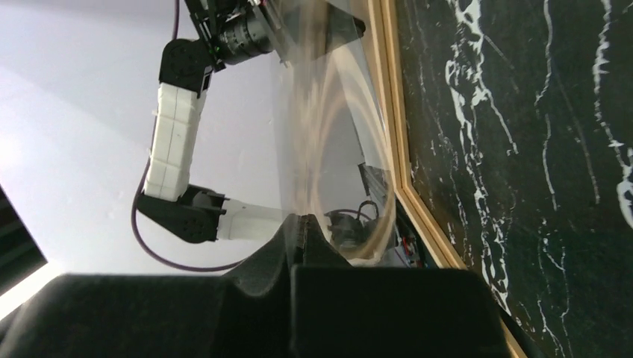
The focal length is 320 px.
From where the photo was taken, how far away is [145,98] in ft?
2.683

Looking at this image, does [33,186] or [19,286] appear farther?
[19,286]

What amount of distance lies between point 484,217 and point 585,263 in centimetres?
9.7

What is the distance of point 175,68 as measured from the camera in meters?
0.437

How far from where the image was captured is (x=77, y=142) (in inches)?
32.67

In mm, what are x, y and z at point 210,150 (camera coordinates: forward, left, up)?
(870, 288, 86)

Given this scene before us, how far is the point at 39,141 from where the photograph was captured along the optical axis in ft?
2.682

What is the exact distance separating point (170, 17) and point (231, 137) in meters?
0.317

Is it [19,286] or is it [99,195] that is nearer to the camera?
[99,195]

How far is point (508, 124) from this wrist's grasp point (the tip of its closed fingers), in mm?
141

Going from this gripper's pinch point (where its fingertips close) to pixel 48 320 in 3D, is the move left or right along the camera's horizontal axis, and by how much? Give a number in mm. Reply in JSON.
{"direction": "left", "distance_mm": 17}

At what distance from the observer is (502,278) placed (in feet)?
0.873

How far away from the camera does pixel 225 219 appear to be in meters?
0.545

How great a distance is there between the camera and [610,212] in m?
0.142

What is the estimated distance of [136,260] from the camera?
93.7cm

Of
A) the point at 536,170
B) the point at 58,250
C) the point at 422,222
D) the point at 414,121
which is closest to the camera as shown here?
the point at 536,170

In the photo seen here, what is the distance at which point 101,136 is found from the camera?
0.832 meters

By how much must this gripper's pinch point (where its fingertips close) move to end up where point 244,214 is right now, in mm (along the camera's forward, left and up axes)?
(404, 116, -37)

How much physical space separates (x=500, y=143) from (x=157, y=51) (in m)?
0.829

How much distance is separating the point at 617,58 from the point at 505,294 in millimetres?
211

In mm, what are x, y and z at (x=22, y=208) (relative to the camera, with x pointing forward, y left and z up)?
(864, 794, -70)

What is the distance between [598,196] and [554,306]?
0.323ft

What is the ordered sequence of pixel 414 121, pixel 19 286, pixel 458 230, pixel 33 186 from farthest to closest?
pixel 19 286 > pixel 33 186 > pixel 414 121 > pixel 458 230

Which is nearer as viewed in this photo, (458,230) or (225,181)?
(458,230)

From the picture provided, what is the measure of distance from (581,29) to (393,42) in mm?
212

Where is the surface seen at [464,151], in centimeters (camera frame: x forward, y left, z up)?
(26.3, -12.0, 2.5)

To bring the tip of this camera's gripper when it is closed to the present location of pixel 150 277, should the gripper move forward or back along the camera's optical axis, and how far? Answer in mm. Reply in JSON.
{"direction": "back", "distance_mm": 116}
